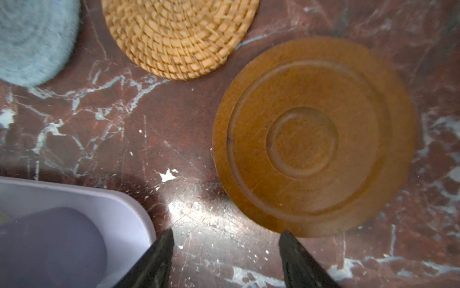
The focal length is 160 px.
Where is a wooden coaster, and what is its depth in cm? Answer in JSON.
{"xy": [311, 137], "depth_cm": 9.9}
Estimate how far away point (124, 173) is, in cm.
13.0
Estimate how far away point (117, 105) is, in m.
0.123
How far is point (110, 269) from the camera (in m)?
0.140
